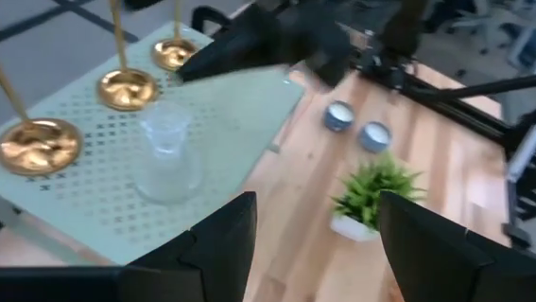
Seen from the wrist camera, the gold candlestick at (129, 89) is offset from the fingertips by 20 cm to the left.
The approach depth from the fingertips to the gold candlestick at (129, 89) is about 26 cm.
